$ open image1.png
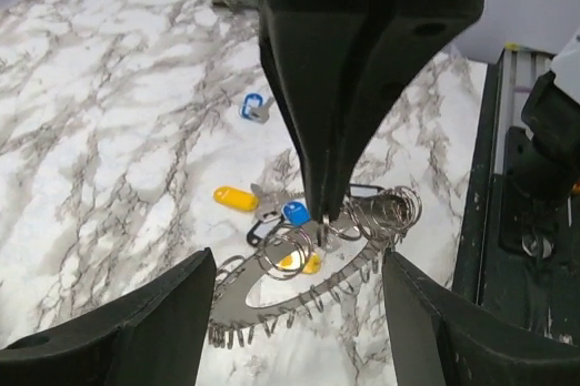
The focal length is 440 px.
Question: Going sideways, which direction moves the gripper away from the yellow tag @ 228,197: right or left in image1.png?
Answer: Right.

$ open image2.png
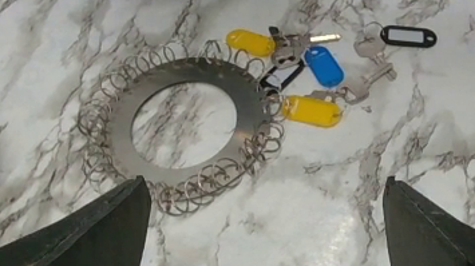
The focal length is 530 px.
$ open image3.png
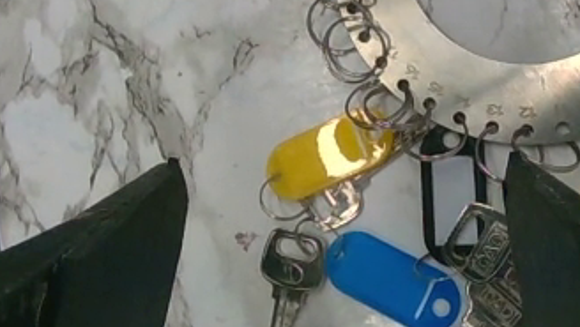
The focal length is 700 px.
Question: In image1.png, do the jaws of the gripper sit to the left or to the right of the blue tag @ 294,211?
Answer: Right.

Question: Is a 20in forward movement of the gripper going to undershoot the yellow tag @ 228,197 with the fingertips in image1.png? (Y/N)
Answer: N.

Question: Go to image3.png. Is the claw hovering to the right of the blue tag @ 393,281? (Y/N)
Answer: N.

